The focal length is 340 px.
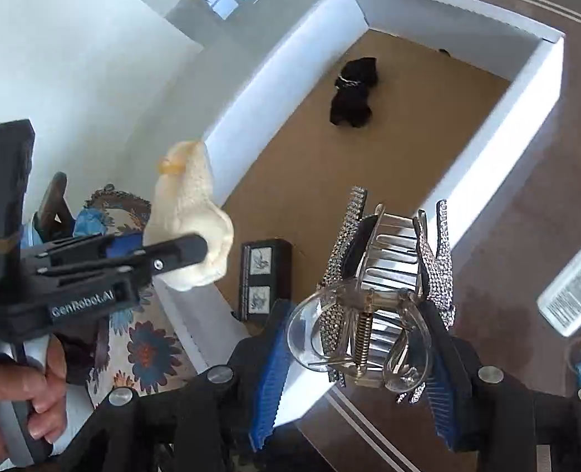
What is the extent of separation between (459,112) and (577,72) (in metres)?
0.167

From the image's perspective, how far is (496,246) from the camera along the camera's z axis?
11.51 inches

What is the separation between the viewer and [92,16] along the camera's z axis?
4.402 ft

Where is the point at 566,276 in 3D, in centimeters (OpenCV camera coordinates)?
(24.3, 4.0, 23.2)

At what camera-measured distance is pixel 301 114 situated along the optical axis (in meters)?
0.479

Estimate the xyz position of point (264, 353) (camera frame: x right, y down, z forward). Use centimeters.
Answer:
(-0.8, 3.2, 9.1)

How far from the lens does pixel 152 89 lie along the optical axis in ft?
6.088

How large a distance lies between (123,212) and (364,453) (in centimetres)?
105.4

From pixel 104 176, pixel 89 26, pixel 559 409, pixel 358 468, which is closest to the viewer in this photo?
pixel 559 409

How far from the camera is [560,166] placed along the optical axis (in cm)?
26.4

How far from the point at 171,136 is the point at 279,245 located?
5.127 ft

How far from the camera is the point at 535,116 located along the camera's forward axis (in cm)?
25.6

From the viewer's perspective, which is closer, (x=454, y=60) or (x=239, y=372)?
(x=239, y=372)

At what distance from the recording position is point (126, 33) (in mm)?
1523

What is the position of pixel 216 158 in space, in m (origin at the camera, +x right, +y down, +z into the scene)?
(-0.106, -0.106, 0.463)

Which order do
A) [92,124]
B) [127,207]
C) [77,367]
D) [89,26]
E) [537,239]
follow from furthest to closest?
[92,124]
[89,26]
[127,207]
[77,367]
[537,239]

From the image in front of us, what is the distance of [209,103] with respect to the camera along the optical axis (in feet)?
5.247

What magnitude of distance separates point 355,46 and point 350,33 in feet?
0.072

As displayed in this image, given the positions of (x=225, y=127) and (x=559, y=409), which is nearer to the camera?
(x=559, y=409)

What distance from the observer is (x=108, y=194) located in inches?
42.75

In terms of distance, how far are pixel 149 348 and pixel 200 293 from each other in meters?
0.365

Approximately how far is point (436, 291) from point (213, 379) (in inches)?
3.48
